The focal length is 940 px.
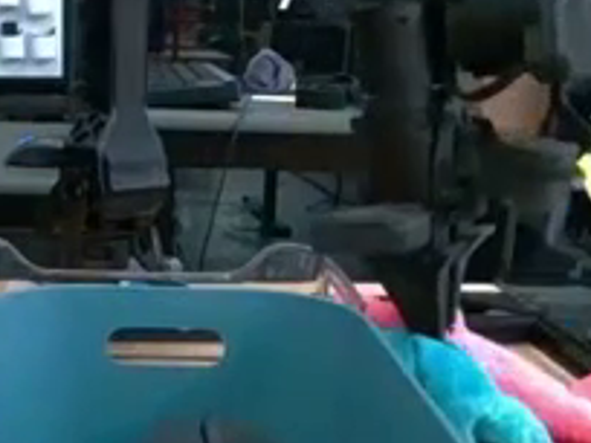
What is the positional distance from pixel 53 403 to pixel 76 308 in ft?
0.17

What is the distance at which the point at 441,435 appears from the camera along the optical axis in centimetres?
34.0

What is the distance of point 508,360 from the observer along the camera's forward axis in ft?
2.10

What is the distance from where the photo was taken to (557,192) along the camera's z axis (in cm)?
52.9

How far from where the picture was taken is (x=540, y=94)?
20.90 inches

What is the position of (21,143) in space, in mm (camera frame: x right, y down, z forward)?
(-427, -123, 1432)

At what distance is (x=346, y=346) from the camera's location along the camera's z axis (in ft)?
1.51

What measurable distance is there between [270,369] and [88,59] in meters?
0.33

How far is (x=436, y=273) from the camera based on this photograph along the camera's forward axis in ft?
1.81

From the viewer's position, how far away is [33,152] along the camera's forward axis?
1303 millimetres

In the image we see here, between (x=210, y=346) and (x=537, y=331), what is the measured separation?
1.411 ft

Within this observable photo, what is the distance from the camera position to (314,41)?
171.8 cm

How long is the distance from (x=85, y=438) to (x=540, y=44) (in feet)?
0.99

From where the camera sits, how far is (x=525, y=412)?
1.817 feet

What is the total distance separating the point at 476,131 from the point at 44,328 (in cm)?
25.5

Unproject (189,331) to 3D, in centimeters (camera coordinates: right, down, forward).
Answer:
(-5.7, 5.9, 50.0)

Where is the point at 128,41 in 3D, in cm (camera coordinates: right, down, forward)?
(-12.5, -13.3, 70.1)
